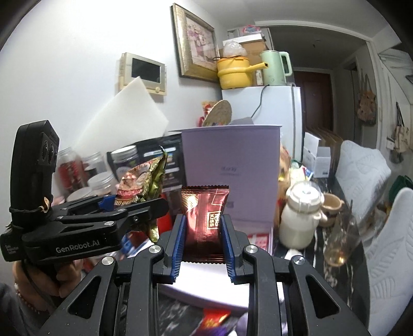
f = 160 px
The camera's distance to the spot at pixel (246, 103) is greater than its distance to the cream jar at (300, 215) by 24.1 inches.
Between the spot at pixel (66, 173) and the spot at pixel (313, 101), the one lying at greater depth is the spot at pixel (313, 101).
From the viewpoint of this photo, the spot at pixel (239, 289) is 10.2 inches away.
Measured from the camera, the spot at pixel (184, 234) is 4.2 inches away.
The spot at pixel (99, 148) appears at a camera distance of 15.3 inches.
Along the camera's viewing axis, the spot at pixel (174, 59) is 25.0 inches out.
